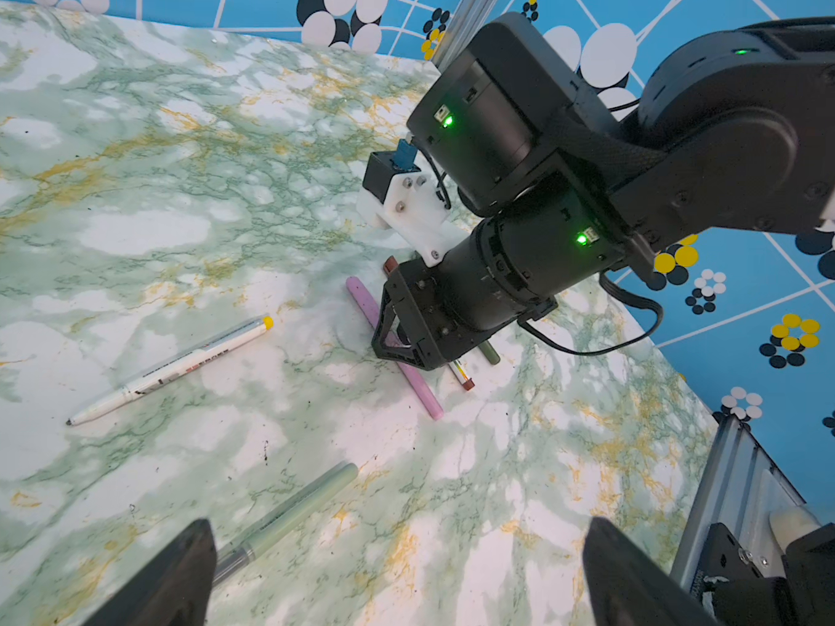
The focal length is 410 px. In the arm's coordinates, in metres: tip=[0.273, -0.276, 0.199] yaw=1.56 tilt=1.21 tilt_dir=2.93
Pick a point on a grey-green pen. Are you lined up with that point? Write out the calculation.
Grey-green pen: at (337, 478)
Where the gripper would land if lowered straight down: (228, 613)
Gap right in the image ≈ 0.051 m
Gap up in the image ≈ 0.071 m
Image right, in the arm's axes = (cos(yaw), sin(yaw)) = (cos(1.56), sin(1.56)) = (0.011, 1.000)
Image up, in the arm's axes = (-sin(yaw), cos(yaw)) = (-1.000, 0.011)
Move = gap right · image right + gap up · image up = 0.051 · (0.011, 1.000) + 0.071 · (-1.000, 0.011) = (-0.070, 0.052) m
New position = tip + move = (0.273, -0.276) + (-0.070, 0.052) = (0.203, -0.224) m
Distance to move = √((-0.070)² + 0.052²) = 0.087 m
Lined up (within 0.02 m)? 0.087 ≥ 0.02, so no
